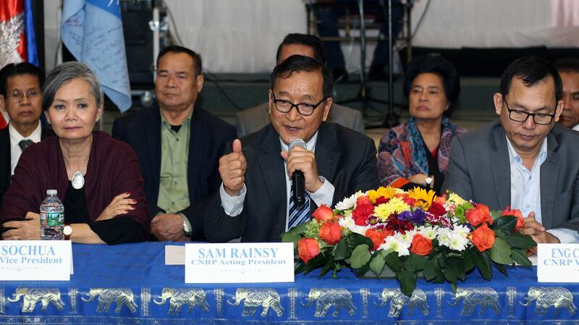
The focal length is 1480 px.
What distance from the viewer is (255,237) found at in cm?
518

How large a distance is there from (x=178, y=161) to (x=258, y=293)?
12.5 ft

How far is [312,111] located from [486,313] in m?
1.69

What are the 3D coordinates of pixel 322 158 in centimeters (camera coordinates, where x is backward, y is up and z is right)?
(-533, 1, 12)

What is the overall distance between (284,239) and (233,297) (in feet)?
1.57

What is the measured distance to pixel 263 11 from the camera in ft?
51.3

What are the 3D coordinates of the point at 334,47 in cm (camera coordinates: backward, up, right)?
(-1493, 116, 46)

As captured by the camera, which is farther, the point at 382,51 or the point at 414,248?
the point at 382,51

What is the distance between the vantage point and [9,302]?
12.2 ft

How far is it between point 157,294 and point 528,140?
1895mm

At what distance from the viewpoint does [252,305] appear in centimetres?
369

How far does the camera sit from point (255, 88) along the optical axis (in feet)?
46.6

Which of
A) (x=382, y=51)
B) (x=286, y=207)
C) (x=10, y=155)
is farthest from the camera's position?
(x=382, y=51)

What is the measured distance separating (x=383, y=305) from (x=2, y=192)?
351 cm

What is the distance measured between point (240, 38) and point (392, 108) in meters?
3.58

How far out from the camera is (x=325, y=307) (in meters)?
3.69

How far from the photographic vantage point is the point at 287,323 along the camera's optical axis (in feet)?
12.2

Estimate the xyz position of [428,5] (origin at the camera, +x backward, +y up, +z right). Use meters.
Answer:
(-15.81, 1.68, 1.49)

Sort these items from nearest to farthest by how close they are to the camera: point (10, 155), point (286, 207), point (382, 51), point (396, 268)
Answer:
point (396, 268) < point (286, 207) < point (10, 155) < point (382, 51)

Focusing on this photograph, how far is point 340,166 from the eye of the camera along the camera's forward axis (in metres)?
5.35

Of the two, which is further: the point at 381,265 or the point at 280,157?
the point at 280,157

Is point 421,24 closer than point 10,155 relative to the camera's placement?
No

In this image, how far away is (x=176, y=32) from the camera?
15123 millimetres
